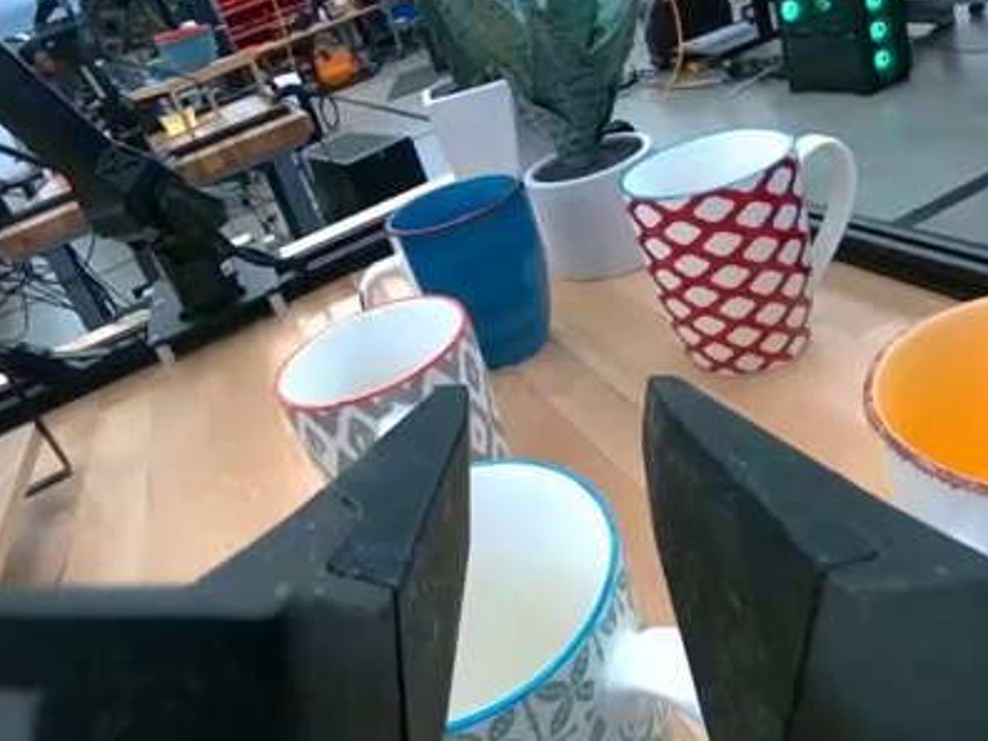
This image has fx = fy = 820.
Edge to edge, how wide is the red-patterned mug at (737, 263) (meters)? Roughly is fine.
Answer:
approx. 0.11 meters
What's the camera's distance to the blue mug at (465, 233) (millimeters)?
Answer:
approx. 458 millimeters
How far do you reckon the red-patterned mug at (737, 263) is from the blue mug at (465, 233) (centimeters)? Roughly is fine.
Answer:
approx. 15 centimeters
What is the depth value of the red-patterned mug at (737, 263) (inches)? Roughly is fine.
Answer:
approx. 15 inches
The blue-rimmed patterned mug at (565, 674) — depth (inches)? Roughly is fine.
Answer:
approx. 6 inches
